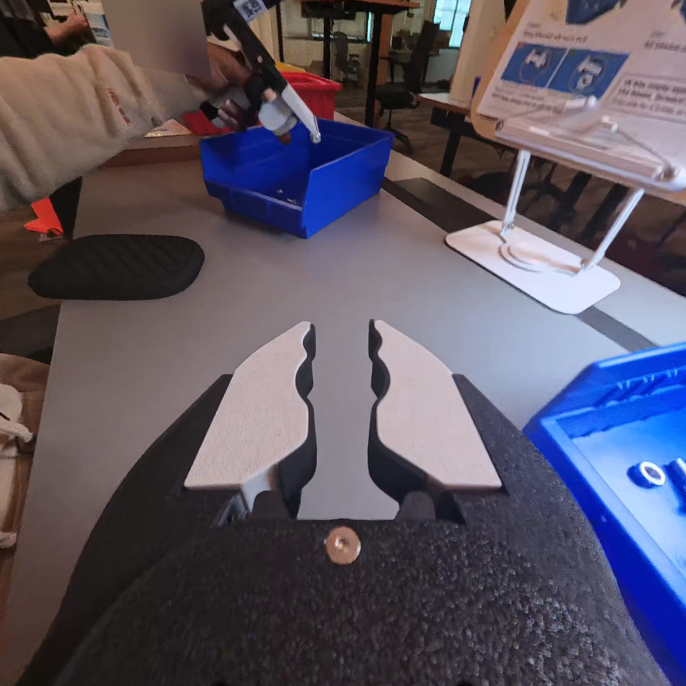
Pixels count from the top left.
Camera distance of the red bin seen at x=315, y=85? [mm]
Roughly 748 mm.
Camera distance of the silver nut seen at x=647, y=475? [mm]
Roughly 223 mm.
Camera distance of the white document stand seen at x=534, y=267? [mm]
Roughly 429 mm.
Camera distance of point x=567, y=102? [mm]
Roughly 315 mm.
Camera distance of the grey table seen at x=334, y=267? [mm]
Roughly 414 mm.
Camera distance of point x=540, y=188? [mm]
Roughly 2419 mm.
